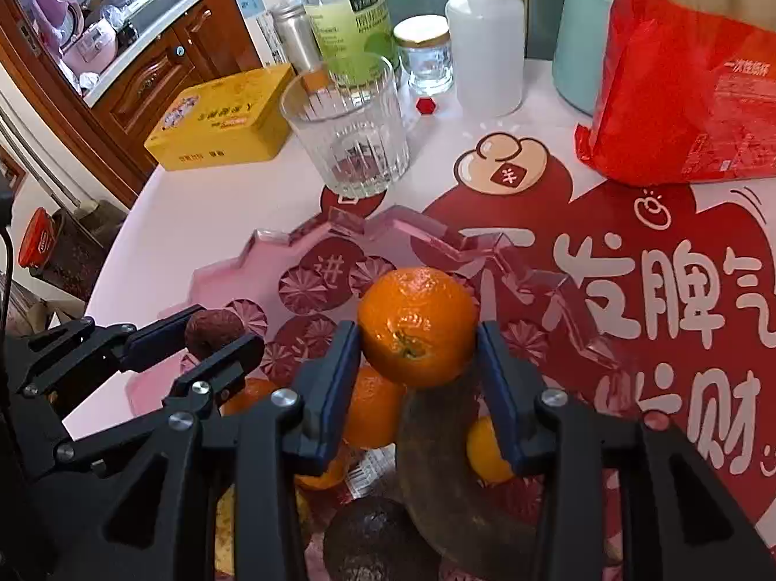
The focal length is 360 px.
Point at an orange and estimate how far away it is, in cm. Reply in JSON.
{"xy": [417, 327], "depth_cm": 10.9}
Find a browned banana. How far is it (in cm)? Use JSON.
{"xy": [450, 476], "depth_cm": 12.7}
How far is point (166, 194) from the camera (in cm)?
33.4
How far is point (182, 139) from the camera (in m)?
0.306
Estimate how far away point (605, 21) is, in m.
0.202
